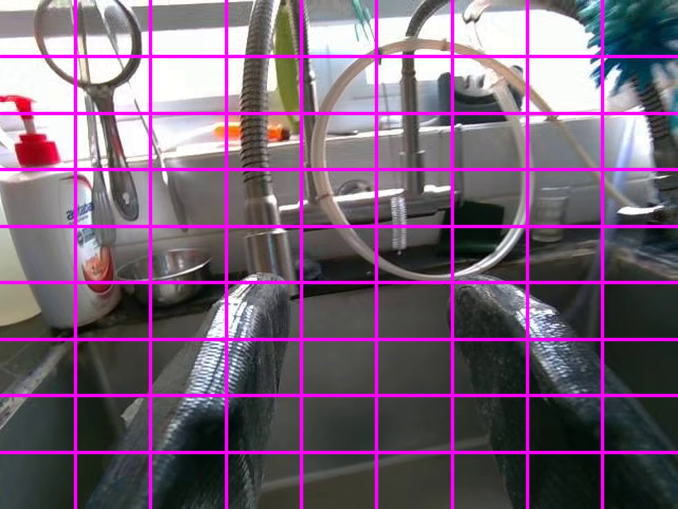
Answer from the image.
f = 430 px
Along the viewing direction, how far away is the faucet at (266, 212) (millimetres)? 214 mm.
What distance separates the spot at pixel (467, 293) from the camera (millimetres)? 96 mm.
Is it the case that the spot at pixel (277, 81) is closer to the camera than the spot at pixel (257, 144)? No.
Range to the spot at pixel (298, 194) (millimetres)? 417 mm.
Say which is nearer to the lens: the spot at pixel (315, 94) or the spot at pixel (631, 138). The spot at pixel (315, 94).
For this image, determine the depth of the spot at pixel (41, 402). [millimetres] 308 mm.
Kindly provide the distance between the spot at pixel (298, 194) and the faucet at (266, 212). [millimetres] 207 mm.
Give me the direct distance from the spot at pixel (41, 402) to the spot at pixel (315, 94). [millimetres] 330 mm.
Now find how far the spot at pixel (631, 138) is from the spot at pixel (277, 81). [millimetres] 374 mm.
